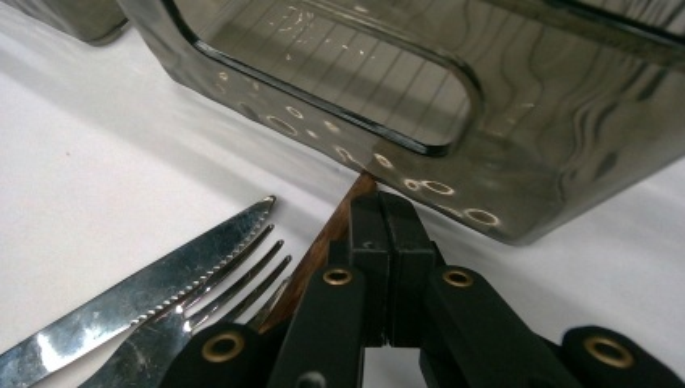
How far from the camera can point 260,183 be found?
0.123m

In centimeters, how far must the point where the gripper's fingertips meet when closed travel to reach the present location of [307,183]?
2.5

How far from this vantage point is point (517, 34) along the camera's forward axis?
0.050 metres

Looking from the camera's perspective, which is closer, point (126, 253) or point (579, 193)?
point (579, 193)

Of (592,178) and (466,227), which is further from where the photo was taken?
(466,227)

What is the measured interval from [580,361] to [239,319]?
8.4 centimetres

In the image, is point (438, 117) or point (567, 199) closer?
point (567, 199)

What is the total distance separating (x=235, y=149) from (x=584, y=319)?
4.88 inches

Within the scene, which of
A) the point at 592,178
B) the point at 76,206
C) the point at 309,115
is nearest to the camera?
the point at 592,178

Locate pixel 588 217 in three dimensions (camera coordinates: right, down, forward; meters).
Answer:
(0.079, 0.008, 0.112)

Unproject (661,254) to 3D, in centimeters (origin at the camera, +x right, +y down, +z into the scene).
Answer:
(9.7, 1.8, 10.6)

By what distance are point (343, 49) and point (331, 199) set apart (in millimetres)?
64

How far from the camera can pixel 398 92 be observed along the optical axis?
0.432 feet

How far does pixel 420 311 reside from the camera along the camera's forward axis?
0.074 meters

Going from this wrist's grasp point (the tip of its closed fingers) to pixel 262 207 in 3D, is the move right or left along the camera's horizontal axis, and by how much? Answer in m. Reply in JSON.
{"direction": "left", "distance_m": 0.035}

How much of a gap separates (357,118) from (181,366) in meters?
0.067

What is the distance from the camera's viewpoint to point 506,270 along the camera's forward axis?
10.7cm

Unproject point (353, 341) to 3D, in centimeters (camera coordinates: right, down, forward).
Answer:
(0.2, 2.2, 5.3)

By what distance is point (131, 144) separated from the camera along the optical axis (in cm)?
13.2

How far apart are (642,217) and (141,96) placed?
18.5cm

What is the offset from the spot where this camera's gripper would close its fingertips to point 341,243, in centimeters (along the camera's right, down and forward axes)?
(-0.9, 0.6, -2.5)

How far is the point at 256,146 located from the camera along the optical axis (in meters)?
0.128

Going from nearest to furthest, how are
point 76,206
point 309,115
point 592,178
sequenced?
point 592,178
point 309,115
point 76,206

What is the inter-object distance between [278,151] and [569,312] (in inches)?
4.14

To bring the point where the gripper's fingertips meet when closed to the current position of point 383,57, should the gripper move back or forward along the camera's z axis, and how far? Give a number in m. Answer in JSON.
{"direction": "forward", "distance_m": 0.026}

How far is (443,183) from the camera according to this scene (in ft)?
0.317

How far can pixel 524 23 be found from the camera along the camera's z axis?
4.9cm
